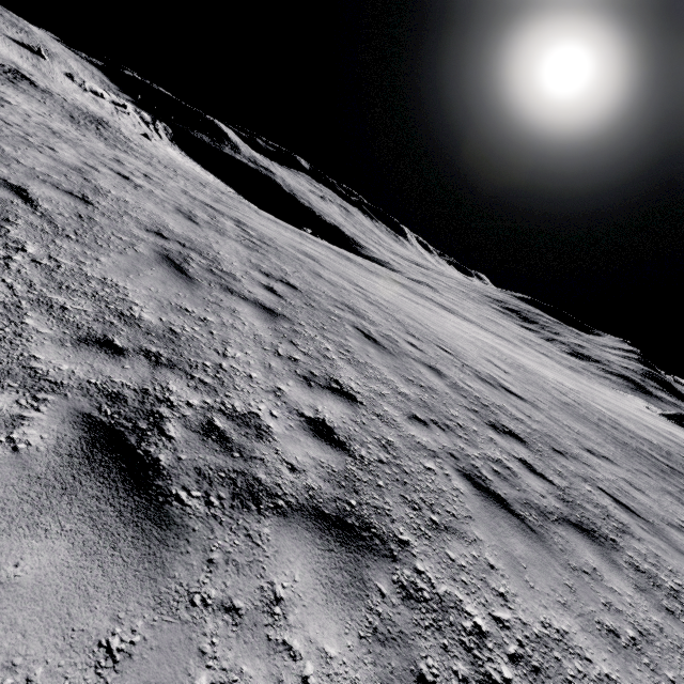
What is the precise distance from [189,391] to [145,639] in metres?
1.96

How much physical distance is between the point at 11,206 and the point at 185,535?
17.1ft

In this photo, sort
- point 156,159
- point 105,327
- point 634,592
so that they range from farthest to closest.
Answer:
point 156,159, point 634,592, point 105,327

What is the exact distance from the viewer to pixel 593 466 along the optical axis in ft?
24.9

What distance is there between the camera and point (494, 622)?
2.71m

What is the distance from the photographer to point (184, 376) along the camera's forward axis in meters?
3.41

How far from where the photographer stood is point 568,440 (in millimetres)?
8430

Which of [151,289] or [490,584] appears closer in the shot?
[490,584]

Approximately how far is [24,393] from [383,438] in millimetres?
3424

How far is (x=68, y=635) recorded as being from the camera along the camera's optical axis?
1.52 m

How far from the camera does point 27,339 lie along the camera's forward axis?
2826 mm

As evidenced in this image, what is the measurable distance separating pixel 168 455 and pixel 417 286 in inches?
2558

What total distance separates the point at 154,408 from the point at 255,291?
4039 millimetres

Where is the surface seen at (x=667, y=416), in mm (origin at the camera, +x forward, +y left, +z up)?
(55531, -52841, -12061)

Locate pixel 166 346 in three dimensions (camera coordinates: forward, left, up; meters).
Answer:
(3.68, 1.89, -0.05)

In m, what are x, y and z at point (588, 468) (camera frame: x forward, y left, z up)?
(7.27, -5.24, -2.69)

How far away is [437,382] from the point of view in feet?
24.2

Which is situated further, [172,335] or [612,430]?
[612,430]

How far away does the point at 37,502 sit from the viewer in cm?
189

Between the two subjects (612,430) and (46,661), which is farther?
(612,430)

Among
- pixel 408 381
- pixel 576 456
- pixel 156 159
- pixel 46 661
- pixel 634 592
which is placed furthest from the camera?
pixel 156 159

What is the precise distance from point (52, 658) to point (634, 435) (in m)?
18.7

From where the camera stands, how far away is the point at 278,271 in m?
8.60
